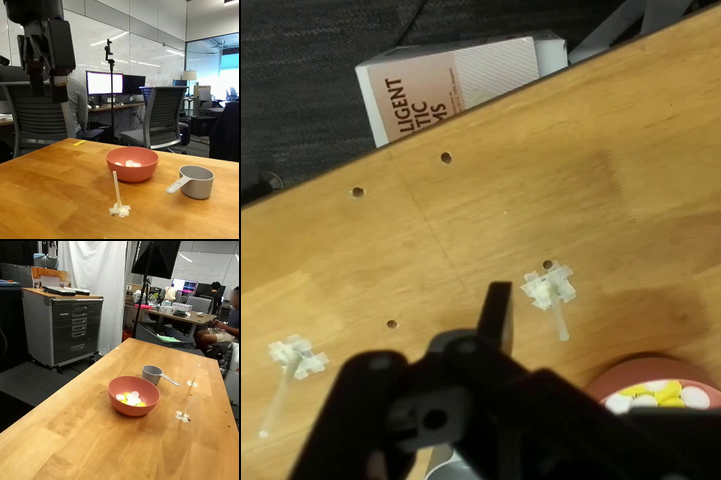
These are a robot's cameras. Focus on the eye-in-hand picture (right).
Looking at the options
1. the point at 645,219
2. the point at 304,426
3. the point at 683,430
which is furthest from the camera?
the point at 304,426

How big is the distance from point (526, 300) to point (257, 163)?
94.4 centimetres

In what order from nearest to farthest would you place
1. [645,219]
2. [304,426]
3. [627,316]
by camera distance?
[645,219] → [627,316] → [304,426]

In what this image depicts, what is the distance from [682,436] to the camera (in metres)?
0.09

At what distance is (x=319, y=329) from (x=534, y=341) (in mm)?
203

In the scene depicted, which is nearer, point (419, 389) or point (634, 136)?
point (419, 389)

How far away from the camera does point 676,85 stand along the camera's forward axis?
14.57 inches

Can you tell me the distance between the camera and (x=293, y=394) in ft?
1.72

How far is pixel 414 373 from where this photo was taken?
0.12 meters

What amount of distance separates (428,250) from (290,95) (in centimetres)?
83.5

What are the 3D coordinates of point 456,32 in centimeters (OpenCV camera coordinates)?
(-4.9, -43.4, 104.5)

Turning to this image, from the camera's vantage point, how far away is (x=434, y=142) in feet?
1.32

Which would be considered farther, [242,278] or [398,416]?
[242,278]

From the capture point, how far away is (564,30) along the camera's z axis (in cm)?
102.8

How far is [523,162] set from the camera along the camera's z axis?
405 mm

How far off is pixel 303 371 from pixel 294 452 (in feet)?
0.37

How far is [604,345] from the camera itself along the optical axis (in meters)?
0.48

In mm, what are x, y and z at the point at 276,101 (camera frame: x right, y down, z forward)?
(-437, -300, 1135)

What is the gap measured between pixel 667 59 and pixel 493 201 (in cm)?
18.0

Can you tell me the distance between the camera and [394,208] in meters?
0.43

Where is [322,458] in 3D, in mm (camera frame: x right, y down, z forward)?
(-26, 36, 86)

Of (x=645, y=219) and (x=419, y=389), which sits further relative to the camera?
(x=645, y=219)

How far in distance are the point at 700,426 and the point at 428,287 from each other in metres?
0.39
